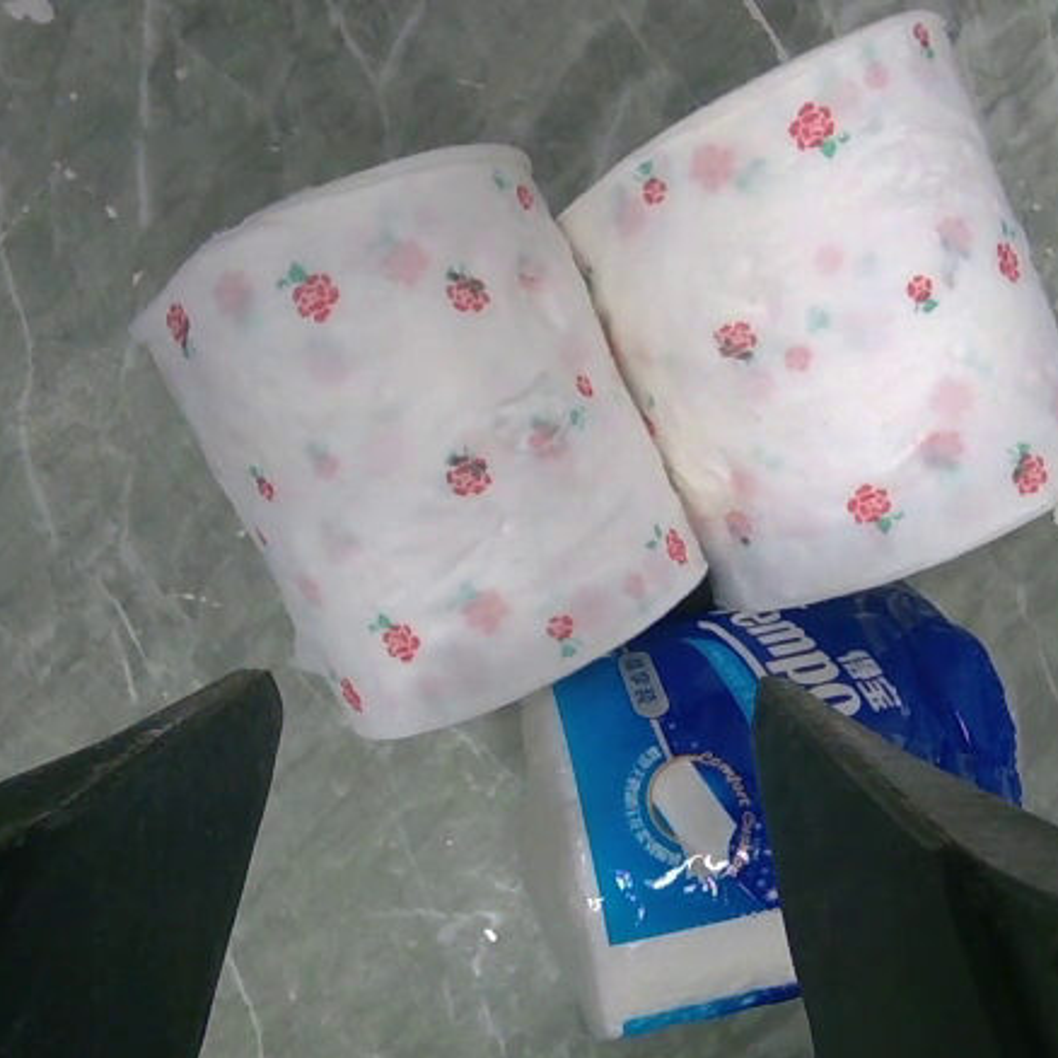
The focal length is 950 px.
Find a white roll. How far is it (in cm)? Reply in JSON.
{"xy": [824, 307], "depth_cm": 20.7}
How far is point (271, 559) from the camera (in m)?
0.23
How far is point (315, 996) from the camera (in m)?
0.33
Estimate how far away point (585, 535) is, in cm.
21.0
